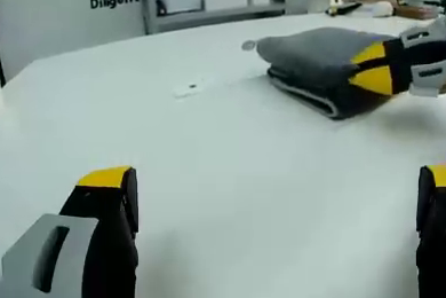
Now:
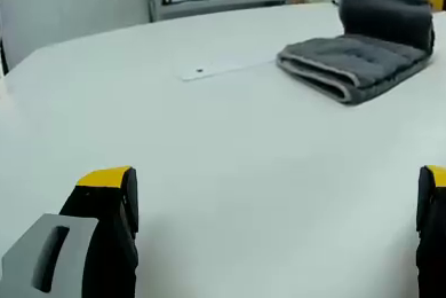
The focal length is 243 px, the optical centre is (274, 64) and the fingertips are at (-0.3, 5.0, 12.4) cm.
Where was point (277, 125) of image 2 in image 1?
[267, 142]
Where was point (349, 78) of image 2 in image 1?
[337, 94]
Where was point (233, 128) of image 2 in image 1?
[225, 145]
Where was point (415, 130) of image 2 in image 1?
[404, 146]
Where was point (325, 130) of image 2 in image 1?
[314, 146]
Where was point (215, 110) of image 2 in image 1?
[207, 126]
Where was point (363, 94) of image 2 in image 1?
[351, 110]
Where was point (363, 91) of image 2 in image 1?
[351, 106]
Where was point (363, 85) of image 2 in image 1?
[351, 101]
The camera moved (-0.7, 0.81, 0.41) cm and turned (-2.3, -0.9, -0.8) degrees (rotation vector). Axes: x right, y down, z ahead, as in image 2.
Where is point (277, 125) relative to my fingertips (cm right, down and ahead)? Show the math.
Match in image 1: (267, 142)
Lens distortion: small
Without the rotation = (267, 142) rotated by (2.3, 0.9, 0.8) degrees = (270, 131)
Shift in x = 270 - 277 = -7 px, too small to triangulate
Depth ≈ 21.9 cm
Right of the camera = (x - centre x) · depth / focal length = (277 - 274) · 21.9 / 243 = 0.3 cm
Down from the camera = (y - centre y) · depth / focal length = (125 - 64) · 21.9 / 243 = 5.5 cm
Offset = (right, down, depth) - fingertips = (0.3, 5.5, 21.9) - (-0.3, 5.0, 12.4) = (0.6, 0.5, 9.5) cm
Between the fingers? no
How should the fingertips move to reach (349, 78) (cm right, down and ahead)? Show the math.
Match in image 1: (337, 94)
Lens distortion: small
Without the rotation = (337, 94) rotated by (2.3, 0.9, 0.8) degrees = (340, 85)
Shift in x = 340 - 349 = -9 px, too small to triangulate
Depth ≈ 26.5 cm
Right of the camera ≈ 8.4 cm
Down from the camera ≈ 1.6 cm
Offset = (right, down, depth) - fingertips = (8.4, 1.6, 26.5) - (-0.3, 5.0, 12.4) = (8.7, -3.4, 14.1) cm
Between the fingers? no
